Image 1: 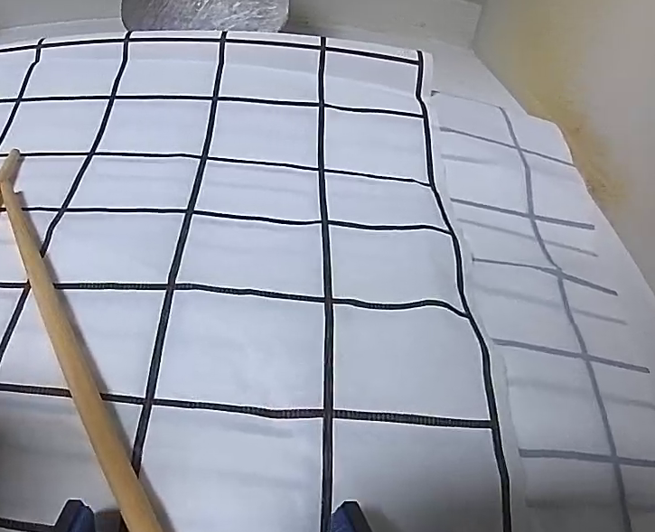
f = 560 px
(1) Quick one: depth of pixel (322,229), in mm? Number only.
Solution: 194
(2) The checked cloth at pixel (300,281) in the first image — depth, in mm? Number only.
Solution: 173
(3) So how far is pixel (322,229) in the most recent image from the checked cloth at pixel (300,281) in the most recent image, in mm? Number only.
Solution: 29
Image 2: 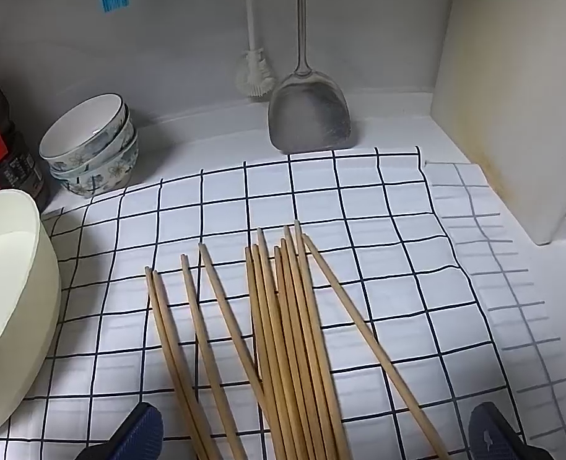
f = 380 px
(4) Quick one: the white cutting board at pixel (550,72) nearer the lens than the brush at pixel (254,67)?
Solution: yep
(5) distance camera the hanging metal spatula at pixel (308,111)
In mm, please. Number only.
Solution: 417
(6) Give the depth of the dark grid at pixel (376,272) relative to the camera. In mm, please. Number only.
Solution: 323
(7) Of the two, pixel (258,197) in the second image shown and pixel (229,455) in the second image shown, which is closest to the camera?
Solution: pixel (229,455) in the second image shown
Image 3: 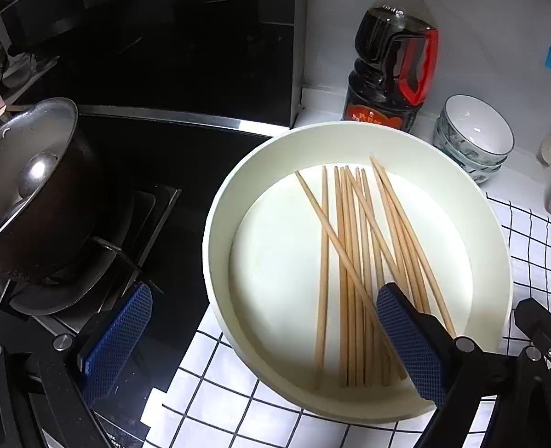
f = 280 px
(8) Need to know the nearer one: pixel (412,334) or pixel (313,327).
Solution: pixel (412,334)
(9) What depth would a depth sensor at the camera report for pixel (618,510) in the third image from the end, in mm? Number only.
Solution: 136
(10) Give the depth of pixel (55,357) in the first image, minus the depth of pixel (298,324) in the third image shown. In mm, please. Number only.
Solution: -96
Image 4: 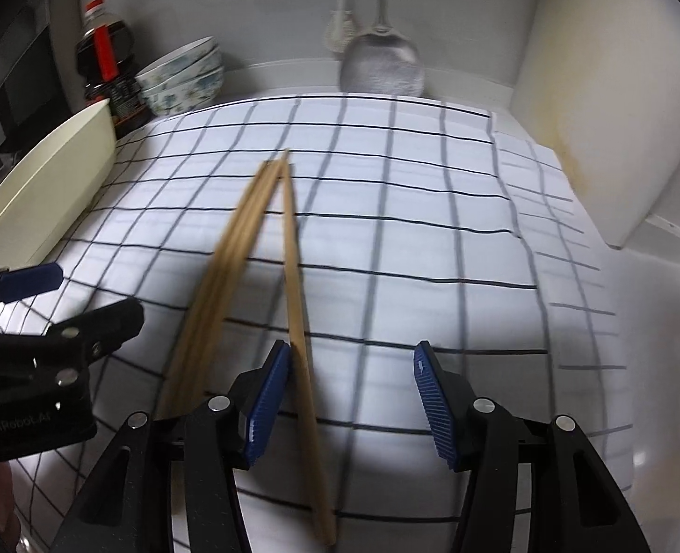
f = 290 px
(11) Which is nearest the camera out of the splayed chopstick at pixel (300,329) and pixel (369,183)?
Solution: splayed chopstick at pixel (300,329)
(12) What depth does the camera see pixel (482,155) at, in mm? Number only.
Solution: 213
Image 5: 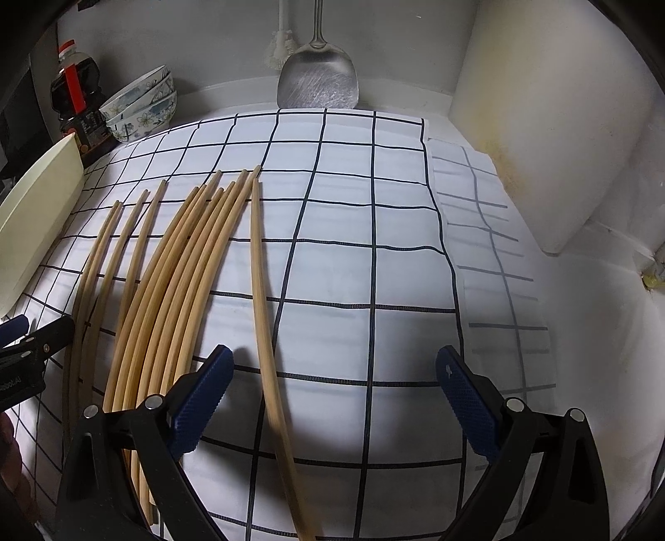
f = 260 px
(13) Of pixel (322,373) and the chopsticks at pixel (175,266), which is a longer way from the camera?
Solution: chopsticks at pixel (175,266)
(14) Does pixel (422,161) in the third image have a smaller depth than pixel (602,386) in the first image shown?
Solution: nope
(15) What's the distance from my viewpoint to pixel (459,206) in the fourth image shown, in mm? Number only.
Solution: 178
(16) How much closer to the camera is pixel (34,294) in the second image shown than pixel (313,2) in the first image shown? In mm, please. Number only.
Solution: 113
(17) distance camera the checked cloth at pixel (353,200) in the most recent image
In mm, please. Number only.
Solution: 174
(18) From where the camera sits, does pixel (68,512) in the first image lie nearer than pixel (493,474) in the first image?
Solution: yep
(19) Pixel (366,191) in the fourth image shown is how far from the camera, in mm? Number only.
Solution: 189
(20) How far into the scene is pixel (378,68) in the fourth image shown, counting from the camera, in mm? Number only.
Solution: 242
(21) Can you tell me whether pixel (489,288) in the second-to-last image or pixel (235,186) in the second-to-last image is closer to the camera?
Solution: pixel (489,288) in the second-to-last image
